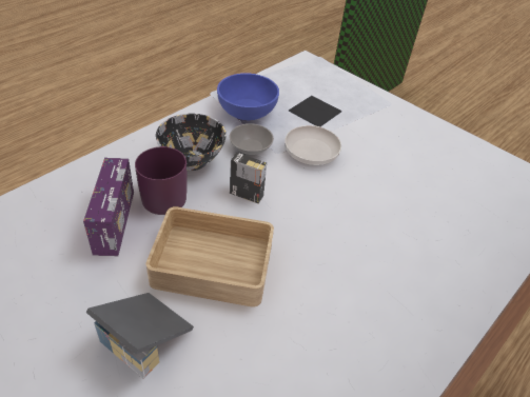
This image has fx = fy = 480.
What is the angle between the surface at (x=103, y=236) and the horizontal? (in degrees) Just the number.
90
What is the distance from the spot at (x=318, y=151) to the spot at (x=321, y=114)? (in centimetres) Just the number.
15
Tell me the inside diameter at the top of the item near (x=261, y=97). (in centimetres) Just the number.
15
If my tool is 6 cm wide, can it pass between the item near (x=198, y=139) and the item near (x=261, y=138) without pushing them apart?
No
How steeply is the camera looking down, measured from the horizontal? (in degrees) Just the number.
45
